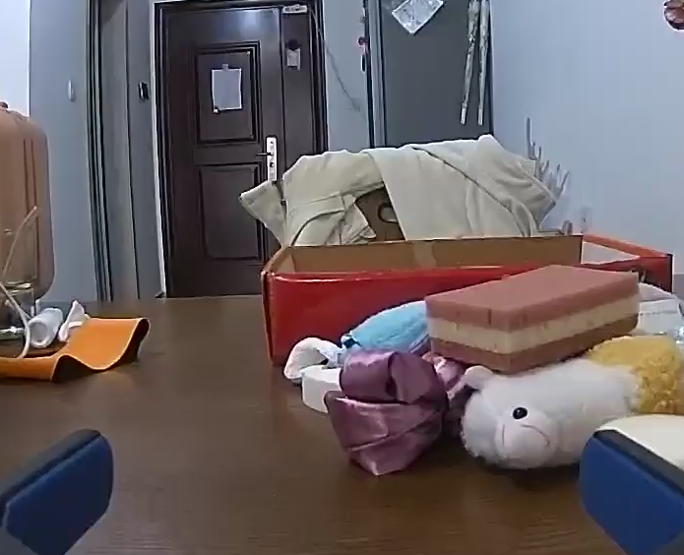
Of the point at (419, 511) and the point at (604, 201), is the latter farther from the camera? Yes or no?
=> Yes
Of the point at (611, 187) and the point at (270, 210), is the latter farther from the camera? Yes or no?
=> No
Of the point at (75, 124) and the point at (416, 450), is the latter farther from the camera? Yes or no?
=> No
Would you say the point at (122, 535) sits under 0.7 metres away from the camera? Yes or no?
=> Yes
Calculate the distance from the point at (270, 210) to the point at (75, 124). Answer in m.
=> About 2.30 metres, straight-line.
